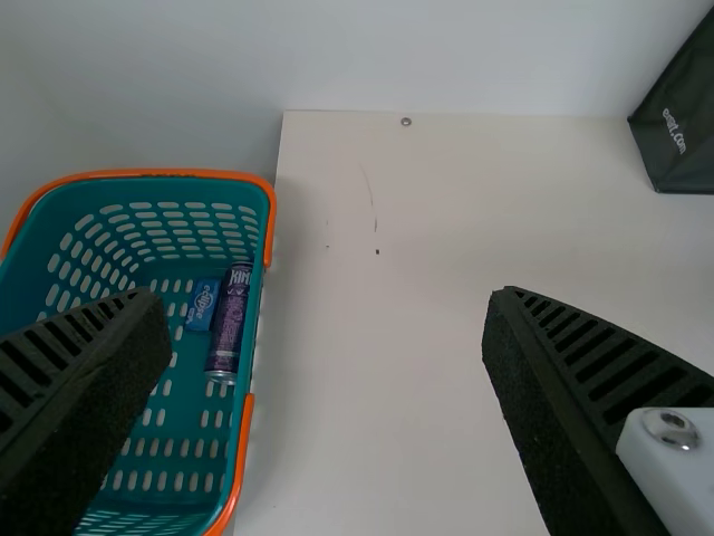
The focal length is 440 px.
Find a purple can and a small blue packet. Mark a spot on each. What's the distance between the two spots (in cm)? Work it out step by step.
Purple can: pixel (229, 318), depth ~ 56.0 cm
Small blue packet: pixel (203, 304), depth ~ 60.2 cm
Gap in the image plane ~ 5.0 cm
Depth gap = 60.2 - 56.0 = 4.2 cm
Total distance = sqrt(gap in the image plane**2 + depth gap**2) = sqrt(5.0**2 + 4.2**2) = 6.5 cm
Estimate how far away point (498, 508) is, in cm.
38.4
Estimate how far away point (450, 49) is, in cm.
51.7
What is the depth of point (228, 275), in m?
0.594
